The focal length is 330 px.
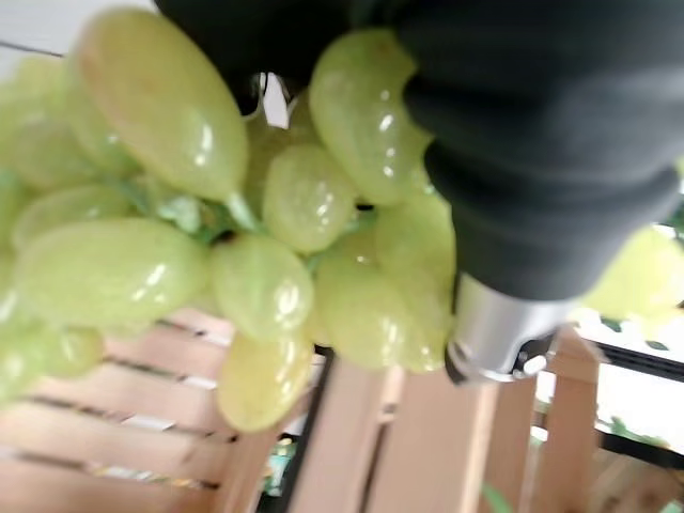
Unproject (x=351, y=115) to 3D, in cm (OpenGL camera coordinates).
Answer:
(0.0, 3.3, -7.0)

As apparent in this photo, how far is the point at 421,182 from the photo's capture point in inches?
3.12

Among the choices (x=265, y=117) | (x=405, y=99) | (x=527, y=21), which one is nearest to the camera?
(x=527, y=21)

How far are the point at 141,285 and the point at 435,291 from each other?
0.219ft

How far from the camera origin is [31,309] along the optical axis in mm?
74

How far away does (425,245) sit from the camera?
8.5 cm

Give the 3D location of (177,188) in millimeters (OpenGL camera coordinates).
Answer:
(-37, 19, -72)

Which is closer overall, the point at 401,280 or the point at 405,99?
the point at 405,99

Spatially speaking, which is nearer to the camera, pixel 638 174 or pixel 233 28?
pixel 638 174

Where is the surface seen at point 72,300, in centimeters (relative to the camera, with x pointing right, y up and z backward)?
(-5.6, -0.5, -6.8)

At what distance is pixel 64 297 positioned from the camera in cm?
6.7

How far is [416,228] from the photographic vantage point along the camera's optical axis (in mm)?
86

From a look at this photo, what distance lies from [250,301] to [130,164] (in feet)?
0.138

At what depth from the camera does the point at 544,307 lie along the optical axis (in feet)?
0.221

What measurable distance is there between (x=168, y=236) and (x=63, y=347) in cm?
5.1

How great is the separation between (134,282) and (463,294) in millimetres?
70

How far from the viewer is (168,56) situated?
6.2 cm

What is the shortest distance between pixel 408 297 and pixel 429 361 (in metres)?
0.021

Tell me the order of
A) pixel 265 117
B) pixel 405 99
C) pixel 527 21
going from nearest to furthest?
pixel 527 21 → pixel 405 99 → pixel 265 117

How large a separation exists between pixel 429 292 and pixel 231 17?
0.074 metres

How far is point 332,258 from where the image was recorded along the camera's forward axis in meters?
0.093

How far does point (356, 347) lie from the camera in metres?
0.093

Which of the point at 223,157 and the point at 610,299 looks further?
the point at 610,299
